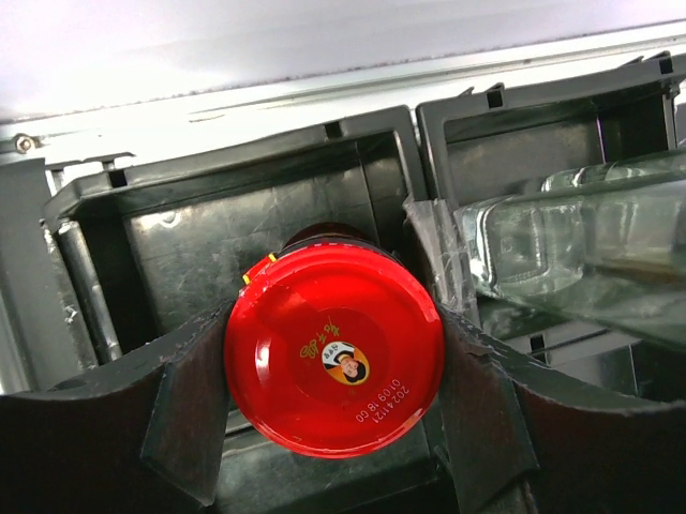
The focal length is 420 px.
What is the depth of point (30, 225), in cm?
25.1
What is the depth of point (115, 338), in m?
0.202
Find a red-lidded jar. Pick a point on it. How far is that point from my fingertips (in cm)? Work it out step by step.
Where the fingertips would meet: pixel (339, 315), depth ≈ 14.9 cm
Red-lidded jar: pixel (334, 352), depth ≈ 11.8 cm
Ahead = object depth − fingertip depth = 11.8 − 14.9 = -3.1 cm
Right of the fingertips ≈ -0.1 cm
Down from the fingertips ≈ 0.7 cm
Straight-line distance = √(ahead² + right² + down²) = √((-3.1)² + (-0.1)² + 0.7²) = 3.2 cm
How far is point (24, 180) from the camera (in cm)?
25.0
